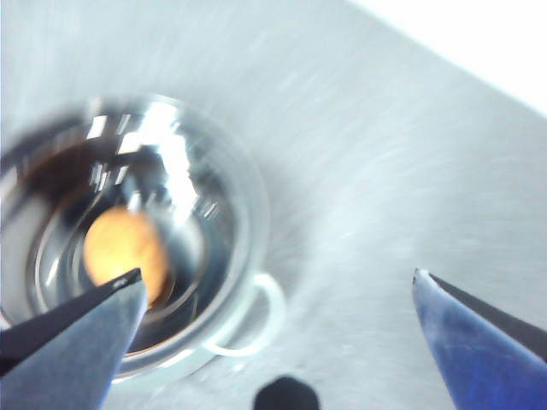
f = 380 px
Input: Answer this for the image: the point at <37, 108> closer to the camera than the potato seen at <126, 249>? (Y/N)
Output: N
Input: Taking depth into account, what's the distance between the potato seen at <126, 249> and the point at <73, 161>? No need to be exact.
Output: roughly 10 cm
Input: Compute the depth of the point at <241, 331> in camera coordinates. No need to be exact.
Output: The camera is 42 cm from the point at <241, 331>.
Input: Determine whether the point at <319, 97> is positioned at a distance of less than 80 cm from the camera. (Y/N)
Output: Y
